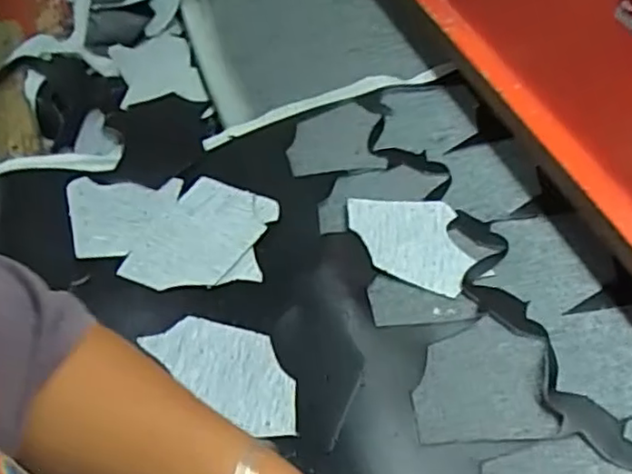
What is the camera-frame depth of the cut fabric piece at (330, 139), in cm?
69.4
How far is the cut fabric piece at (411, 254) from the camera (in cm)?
59.9
